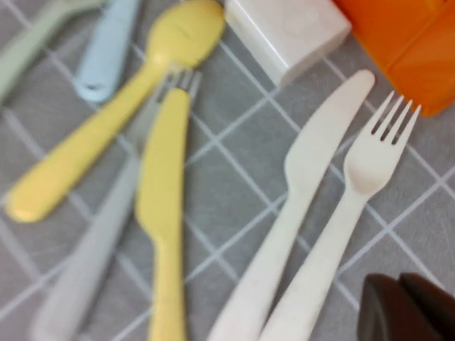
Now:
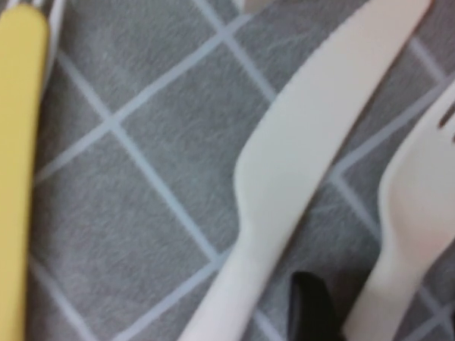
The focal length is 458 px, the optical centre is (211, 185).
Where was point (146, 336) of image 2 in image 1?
[238, 244]
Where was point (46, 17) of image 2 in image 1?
[188, 93]
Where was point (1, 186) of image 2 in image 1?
[170, 169]
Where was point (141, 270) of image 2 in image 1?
[233, 212]
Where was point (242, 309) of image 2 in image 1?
[286, 227]
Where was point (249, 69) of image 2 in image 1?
[282, 112]
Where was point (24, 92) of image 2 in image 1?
[179, 126]
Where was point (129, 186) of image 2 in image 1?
[225, 171]
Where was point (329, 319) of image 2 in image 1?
on the gripper
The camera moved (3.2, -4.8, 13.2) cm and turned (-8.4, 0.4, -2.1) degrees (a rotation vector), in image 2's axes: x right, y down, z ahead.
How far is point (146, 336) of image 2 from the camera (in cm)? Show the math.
In image 1: (238, 244)
Lens distortion: small
With the camera's turn undone = (238, 244) rotated by (8.4, -0.4, 2.1) degrees = (234, 177)
Parallax in y = 177 − 336 = -159 px
Pixels from centre = 177 − 185 = -8 px
Depth = (focal length × move down − pixels from centre × move ahead) ÷ parallax = (458 × (-4.8) − (-8) × 13.2) ÷ (-159) = (-2198.4 − (-105.6)) ÷ (-159) = -2092.8 ÷ (-159) = 13.2 cm
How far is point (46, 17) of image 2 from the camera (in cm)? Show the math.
In image 1: (188, 93)
Lens distortion: small
With the camera's turn undone = (188, 93) rotated by (8.4, -0.4, 2.1) degrees = (189, 20)
Parallax in x = 189 − 46 = 143 px
Pixels from centre = 189 − 211 = -22 px
Depth = (focal length × move right − pixels from centre × move ahead) ÷ parallax = (458 × 3.2 − (-22) × 13.2) ÷ 143 = (1465.6 − (-290.4)) ÷ 143 = 1756 ÷ 143 = 12.3 cm
